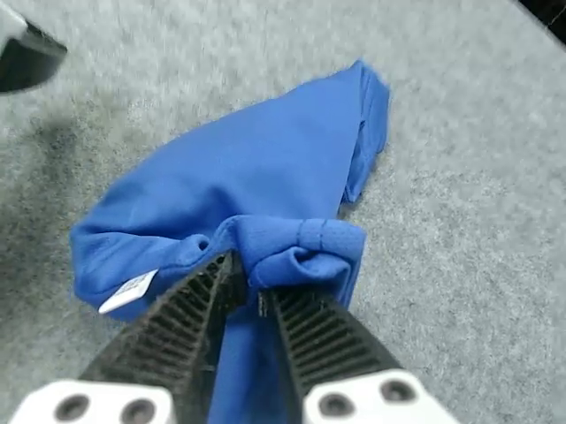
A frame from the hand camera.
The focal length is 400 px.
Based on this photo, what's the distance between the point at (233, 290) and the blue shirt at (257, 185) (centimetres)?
around 7.8 centimeters
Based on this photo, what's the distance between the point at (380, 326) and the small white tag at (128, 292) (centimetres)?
around 14.6 centimeters
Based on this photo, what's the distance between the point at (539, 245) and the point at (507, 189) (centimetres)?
around 4.2 centimeters
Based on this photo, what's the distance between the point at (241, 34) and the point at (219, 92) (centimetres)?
around 5.3 centimeters
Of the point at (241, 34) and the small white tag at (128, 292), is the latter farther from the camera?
no
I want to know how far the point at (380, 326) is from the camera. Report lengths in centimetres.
around 22.8 centimeters
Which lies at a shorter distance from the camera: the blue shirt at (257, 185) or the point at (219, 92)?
the blue shirt at (257, 185)
